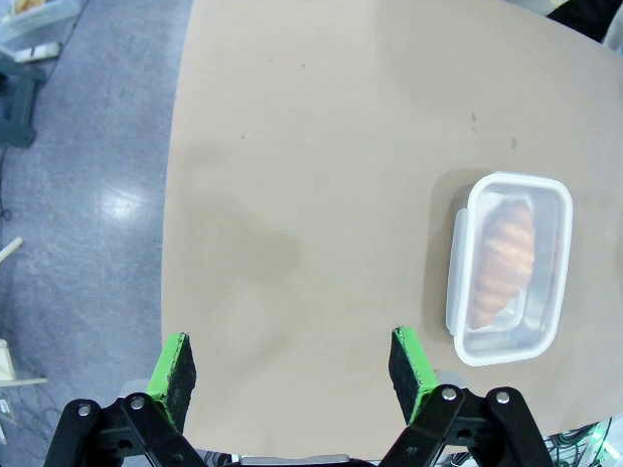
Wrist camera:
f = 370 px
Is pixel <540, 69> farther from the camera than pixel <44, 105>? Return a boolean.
false
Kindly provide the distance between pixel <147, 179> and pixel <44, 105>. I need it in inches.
24.6
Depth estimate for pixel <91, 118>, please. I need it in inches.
46.3
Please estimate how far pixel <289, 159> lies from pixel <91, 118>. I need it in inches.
47.8
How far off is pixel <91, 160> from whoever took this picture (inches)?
47.0
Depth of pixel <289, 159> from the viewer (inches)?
14.2
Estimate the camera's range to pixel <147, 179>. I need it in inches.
47.5
